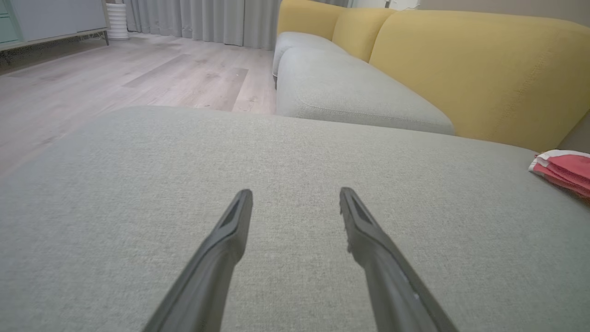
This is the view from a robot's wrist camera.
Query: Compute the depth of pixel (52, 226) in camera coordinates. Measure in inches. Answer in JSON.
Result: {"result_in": 7.3}
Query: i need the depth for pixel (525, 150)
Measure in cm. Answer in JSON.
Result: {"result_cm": 51.9}
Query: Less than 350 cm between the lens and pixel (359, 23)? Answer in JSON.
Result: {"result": true}
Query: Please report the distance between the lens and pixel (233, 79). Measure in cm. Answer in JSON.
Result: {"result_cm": 189.8}
